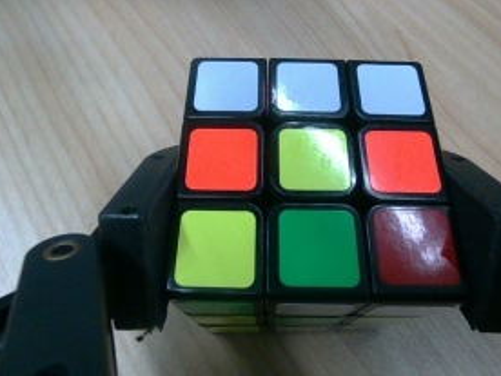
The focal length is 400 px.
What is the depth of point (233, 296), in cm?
6.1
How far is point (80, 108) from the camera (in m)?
0.15
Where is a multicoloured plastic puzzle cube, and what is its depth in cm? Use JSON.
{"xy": [314, 246], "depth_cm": 6.4}
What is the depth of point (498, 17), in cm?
19.9
